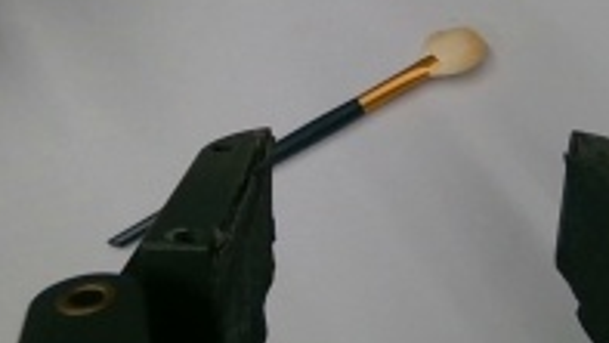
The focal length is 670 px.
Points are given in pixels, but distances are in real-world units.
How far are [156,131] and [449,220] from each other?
0.412 ft

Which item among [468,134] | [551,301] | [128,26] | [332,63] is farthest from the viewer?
[128,26]

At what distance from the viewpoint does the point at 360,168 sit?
0.26 metres

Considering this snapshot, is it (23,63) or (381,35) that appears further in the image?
(23,63)

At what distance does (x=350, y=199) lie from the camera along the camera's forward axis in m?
0.25

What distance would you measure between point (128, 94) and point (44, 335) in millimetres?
239

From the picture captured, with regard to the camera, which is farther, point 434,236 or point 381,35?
point 381,35

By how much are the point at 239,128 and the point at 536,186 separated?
0.12 meters

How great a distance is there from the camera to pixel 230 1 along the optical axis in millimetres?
303

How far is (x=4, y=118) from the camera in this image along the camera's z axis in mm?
301

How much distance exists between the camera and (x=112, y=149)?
0.28 metres

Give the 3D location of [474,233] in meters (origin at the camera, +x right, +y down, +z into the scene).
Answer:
(0.061, 0.022, 0.237)

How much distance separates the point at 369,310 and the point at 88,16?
7.47 inches

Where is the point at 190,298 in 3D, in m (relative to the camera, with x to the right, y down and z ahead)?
(-0.012, 0.013, 0.073)

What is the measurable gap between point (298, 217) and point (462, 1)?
11.5cm

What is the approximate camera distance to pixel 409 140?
257 mm

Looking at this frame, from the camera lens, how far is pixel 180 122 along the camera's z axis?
11.10 inches

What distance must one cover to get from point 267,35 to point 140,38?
0.06 m

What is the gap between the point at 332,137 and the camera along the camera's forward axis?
264mm

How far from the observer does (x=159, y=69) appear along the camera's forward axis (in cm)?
29.5

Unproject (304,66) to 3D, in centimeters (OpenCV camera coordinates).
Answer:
(0.0, -4.4, 28.0)

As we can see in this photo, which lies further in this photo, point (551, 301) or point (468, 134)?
point (468, 134)

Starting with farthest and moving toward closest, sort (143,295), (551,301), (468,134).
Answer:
1. (468,134)
2. (551,301)
3. (143,295)
